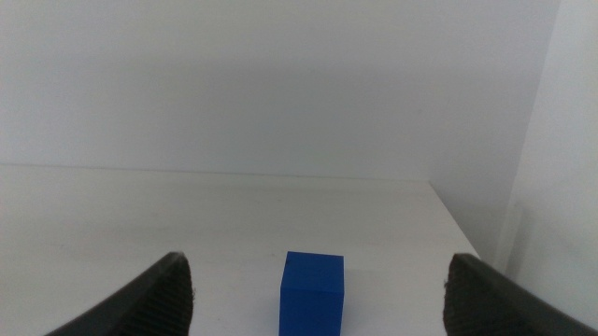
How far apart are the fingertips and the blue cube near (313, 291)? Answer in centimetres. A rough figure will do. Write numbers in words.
twenty-one centimetres
